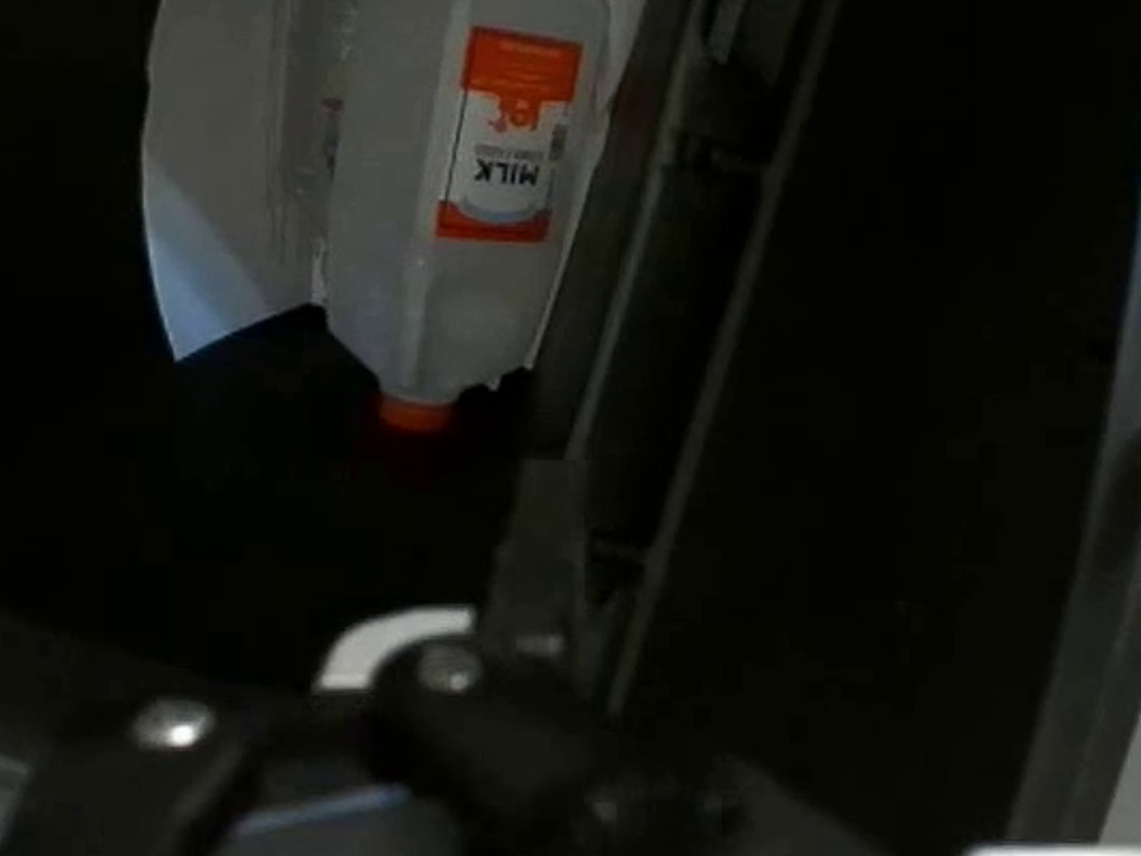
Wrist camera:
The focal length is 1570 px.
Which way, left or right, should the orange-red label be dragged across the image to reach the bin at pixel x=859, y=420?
right

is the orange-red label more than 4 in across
No.

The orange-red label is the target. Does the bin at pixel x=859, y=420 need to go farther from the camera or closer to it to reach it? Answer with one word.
farther

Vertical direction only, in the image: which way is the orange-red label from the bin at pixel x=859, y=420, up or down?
up

